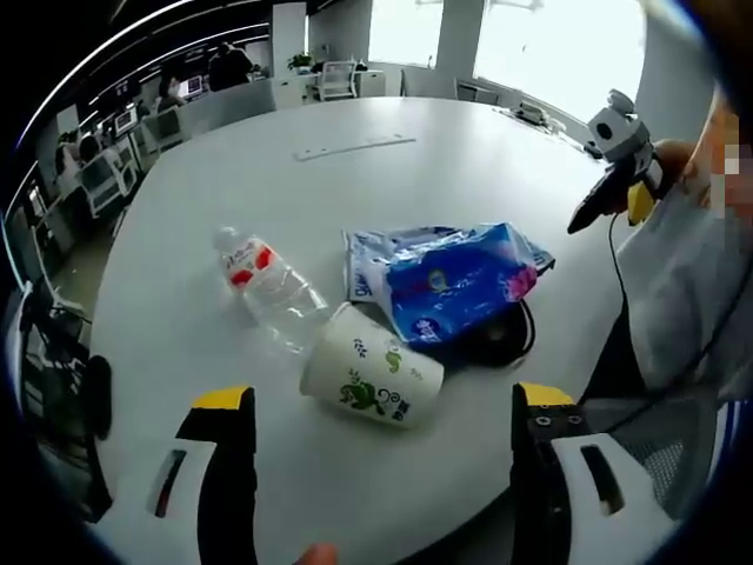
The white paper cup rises 6.5 cm from the work surface.
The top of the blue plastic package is 7.5 cm above the work surface.
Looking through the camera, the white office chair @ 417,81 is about 116.8 cm away.
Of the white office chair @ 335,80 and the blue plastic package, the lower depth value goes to the blue plastic package.
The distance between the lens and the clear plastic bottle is 18.5 cm.
